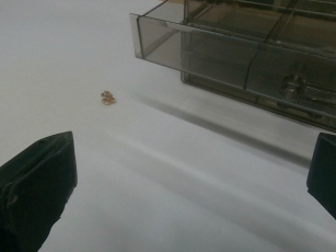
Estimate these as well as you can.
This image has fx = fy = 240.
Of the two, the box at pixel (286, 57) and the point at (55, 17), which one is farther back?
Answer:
the point at (55, 17)
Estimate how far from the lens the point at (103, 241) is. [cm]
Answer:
14.4 cm
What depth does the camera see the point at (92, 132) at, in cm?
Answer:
21.2 cm
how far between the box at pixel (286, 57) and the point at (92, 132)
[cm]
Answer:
16.3 cm
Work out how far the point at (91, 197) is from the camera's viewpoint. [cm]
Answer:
16.6 cm
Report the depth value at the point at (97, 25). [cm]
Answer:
38.6 cm
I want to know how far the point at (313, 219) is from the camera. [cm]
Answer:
15.3 cm
